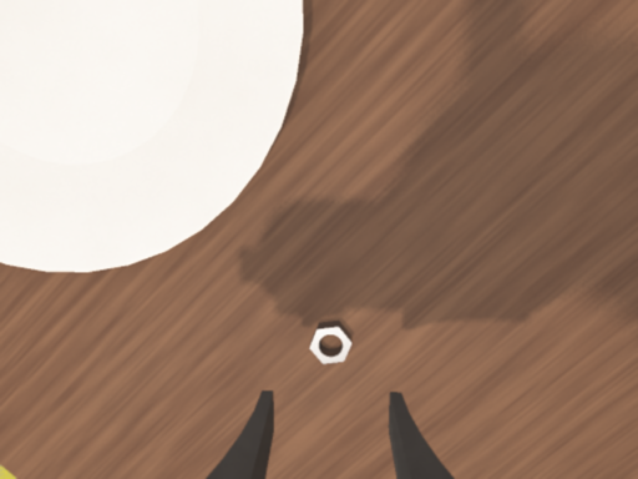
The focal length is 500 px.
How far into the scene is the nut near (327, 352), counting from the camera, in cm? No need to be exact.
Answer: 22 cm
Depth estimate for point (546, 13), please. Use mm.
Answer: 193 mm
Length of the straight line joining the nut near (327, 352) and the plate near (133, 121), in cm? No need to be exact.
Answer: 13 cm
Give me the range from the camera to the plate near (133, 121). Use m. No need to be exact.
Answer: 0.21 m
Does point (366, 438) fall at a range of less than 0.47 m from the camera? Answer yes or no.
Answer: Yes
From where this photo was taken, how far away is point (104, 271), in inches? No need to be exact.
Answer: 9 in
